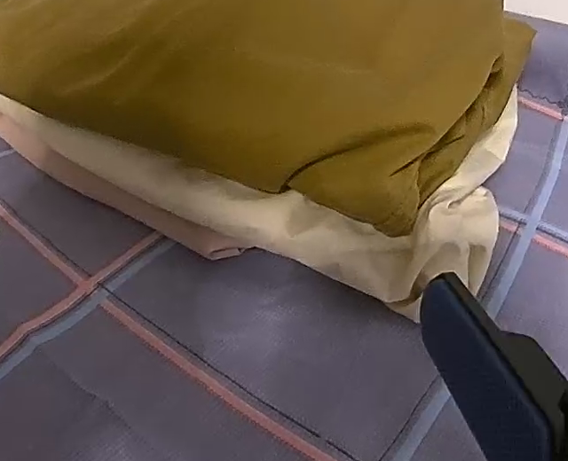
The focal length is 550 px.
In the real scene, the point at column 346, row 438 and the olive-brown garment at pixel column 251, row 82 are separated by 167 mm, point to point.
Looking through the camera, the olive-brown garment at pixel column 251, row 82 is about 256 mm away.
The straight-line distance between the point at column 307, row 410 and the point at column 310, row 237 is 76 mm.
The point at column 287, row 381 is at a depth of 231 mm.
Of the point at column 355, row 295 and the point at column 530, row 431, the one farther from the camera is the point at column 355, row 295.
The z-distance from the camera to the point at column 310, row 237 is 242 mm.
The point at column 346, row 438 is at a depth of 207 mm.
